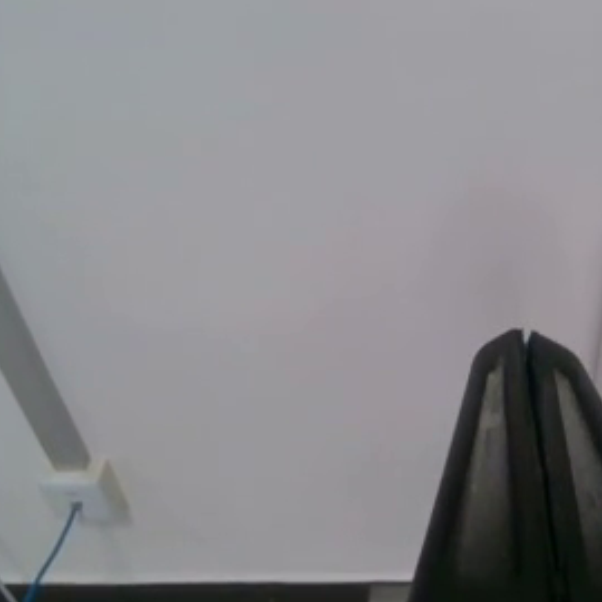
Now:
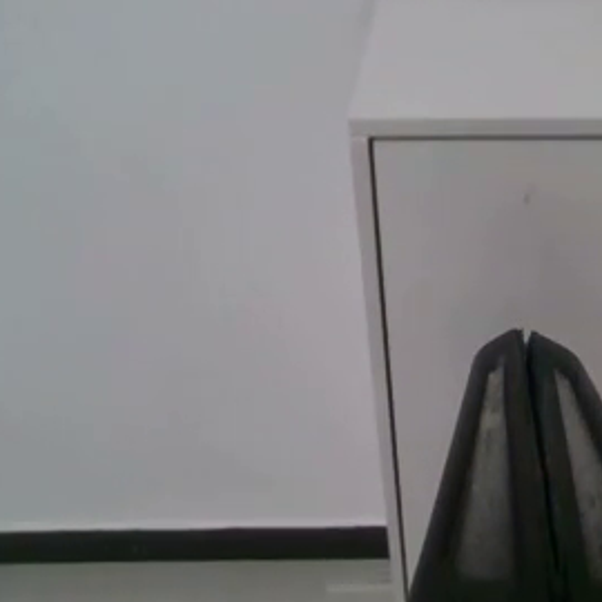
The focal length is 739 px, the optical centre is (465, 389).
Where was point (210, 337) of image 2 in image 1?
[391, 399]
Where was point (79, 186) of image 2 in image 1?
[286, 251]
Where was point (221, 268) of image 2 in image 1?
[418, 332]
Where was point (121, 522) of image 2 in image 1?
[263, 575]
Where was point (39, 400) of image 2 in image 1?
[202, 458]
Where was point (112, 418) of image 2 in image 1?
[274, 475]
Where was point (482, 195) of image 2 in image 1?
out of view
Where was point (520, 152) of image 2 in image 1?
out of view
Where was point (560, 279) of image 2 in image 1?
out of view
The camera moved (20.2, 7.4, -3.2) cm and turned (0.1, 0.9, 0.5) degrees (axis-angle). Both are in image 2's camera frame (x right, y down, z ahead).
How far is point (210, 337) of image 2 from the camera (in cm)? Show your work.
Match in image 1: (391, 399)
Lens distortion: small
With the camera's turn undone = (391, 399) rotated by (-0.1, -0.9, -0.5) degrees = (379, 401)
Disparity in x = 379 − 210 = 169 px
Pixels from centre = 379 − 465 = -86 px
Depth = (focal length × move right − pixels from centre × move ahead) / disparity = (739 × 20.2 − (-86) × (-3.2)) / 169 = (14927.8 − 275.2) / 169 = 14652.6 / 169 = 86.7 cm
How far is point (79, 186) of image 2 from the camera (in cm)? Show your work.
Match in image 1: (286, 251)
Lens distortion: small
With the camera's turn undone = (286, 251) rotated by (-0.1, -0.9, -0.5) degrees = (273, 253)
Disparity in x = 273 − 79 = 194 px
Pixels from centre = 273 − 465 = -192 px
Depth = (focal length × move right − pixels from centre × move ahead) / disparity = (739 × 20.2 − (-192) × (-3.2)) / 194 = (14927.8 − 614.4) / 194 = 14313.4 / 194 = 73.8 cm
